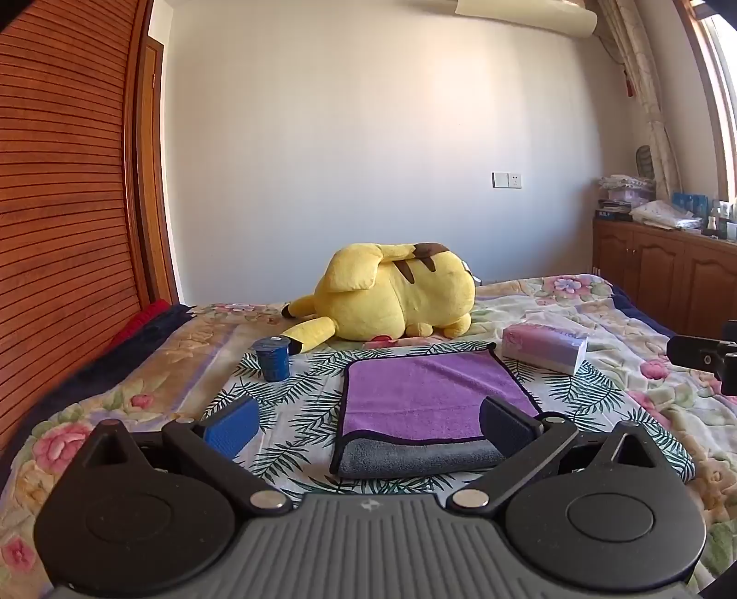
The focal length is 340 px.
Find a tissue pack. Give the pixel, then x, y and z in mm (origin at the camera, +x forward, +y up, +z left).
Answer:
[544, 347], at (556, -51, -306)

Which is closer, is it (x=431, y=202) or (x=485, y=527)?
(x=485, y=527)

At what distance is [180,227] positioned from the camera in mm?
1722

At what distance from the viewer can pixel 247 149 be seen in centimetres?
159.3

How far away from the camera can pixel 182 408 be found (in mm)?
518

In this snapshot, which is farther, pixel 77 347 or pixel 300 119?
pixel 300 119

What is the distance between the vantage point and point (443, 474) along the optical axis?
352 millimetres

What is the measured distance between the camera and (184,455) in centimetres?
7.3

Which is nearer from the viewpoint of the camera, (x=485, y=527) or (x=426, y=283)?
(x=485, y=527)

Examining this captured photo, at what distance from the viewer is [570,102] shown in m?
1.470

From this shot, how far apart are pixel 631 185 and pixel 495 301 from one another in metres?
1.260

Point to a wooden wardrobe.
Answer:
(64,184)

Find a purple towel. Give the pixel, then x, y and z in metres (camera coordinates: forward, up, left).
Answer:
[428,396], at (0.512, -0.117, -0.086)

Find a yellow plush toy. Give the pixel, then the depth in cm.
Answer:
(395, 295), 78.6 cm

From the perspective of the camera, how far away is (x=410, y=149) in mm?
1610

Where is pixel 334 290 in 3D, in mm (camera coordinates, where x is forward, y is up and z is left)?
(743, 63, 82)

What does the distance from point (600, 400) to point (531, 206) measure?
5.092ft

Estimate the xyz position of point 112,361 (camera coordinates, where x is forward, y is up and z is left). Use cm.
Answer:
(58.4, -9.2, 56.4)

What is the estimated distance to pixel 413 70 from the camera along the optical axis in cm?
145.8

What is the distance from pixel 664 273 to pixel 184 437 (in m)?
1.765

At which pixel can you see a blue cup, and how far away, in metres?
(272, 360), 0.572 metres
